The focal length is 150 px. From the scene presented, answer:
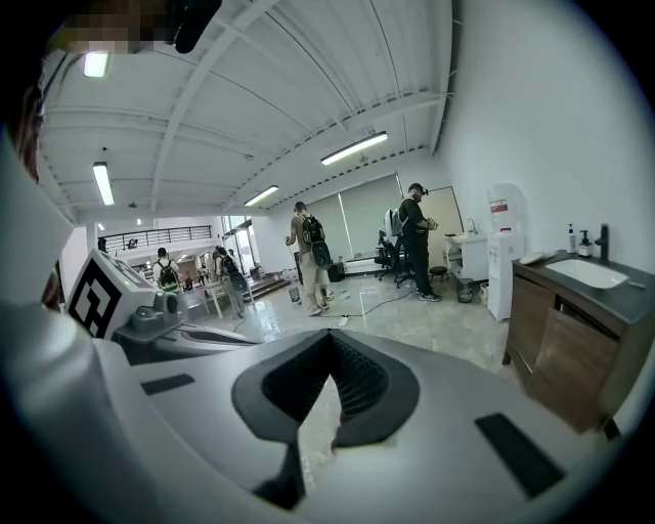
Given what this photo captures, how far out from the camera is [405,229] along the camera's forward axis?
2.078m

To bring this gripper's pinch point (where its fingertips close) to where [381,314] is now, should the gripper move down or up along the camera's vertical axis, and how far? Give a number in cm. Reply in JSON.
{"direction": "down", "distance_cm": 73.7}

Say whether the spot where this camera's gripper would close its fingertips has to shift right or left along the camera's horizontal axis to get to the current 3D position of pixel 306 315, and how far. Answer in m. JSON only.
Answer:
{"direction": "left", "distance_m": 0.405}

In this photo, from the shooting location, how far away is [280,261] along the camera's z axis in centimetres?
538.3

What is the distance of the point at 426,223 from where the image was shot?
1853 millimetres

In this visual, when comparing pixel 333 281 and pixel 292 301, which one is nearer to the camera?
pixel 292 301

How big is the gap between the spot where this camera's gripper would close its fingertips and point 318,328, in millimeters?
2144

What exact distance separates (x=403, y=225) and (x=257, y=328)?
2.825 metres

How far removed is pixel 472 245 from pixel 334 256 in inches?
152.13

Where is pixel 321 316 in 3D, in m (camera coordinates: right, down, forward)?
(-0.143, 0.942, 2.370)

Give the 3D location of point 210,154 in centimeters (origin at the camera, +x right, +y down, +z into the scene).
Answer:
(-200.6, -172.9, 189.7)

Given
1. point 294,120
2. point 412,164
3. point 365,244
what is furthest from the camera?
point 365,244

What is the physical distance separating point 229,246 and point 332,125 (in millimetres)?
4763

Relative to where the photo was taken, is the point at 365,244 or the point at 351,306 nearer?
the point at 351,306

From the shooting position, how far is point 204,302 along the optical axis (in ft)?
11.479

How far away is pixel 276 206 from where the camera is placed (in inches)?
209.88

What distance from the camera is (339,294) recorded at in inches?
129.96

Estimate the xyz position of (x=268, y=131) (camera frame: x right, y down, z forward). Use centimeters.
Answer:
(-96.5, -196.1, 191.1)

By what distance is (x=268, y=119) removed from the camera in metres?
1.660

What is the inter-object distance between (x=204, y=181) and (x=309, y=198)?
10.024 ft

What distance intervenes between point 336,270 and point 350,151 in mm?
3129

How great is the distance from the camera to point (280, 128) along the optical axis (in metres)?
1.919

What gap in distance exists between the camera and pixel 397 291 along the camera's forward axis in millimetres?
2722

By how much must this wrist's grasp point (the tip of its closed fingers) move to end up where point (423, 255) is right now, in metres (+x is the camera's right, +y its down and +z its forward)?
(1.341, -0.087, 1.938)

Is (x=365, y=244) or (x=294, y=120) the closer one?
(x=294, y=120)

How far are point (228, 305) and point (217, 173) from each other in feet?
11.329

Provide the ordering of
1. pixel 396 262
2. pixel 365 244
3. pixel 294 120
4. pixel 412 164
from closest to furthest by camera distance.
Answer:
pixel 294 120, pixel 396 262, pixel 412 164, pixel 365 244
